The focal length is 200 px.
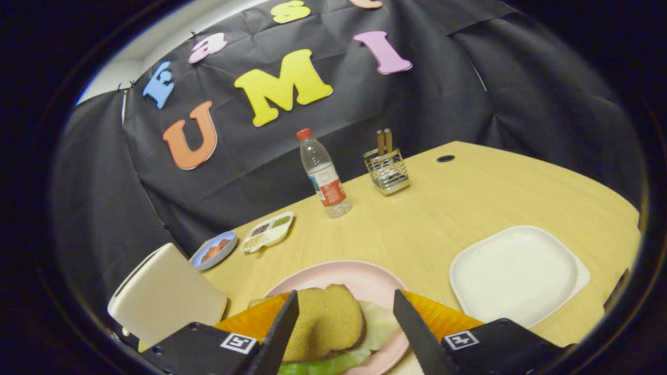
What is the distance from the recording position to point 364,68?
0.69m

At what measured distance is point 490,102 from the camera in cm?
65.2

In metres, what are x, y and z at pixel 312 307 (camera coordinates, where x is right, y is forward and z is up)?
(-0.024, 0.162, -0.133)

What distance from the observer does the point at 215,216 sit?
0.80m

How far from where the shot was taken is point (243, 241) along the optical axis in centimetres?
51.4

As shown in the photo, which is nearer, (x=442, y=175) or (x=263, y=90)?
(x=442, y=175)

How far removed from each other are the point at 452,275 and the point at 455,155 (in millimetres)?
519

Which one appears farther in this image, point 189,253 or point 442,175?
point 189,253

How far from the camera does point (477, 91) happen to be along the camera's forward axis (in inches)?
25.69

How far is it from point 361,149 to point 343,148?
2.87 inches

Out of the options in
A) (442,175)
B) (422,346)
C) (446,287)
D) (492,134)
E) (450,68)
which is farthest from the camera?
(492,134)

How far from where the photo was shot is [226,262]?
46.3cm

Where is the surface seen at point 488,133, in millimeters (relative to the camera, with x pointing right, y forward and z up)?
(732, 718, 327)

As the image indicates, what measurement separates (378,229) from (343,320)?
237mm

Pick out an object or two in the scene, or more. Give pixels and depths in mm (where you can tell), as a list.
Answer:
- plastic water bottle (324, 175)
- pink plate (363, 276): 225 mm
- wire holder (387, 170)
- square white tray (516, 273)
- leafy greens (320, 368)
- white divided dish (267, 231): 520 mm

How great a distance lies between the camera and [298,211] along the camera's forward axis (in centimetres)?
60.6

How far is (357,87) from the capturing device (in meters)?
0.72

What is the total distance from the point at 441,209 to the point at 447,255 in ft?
0.41
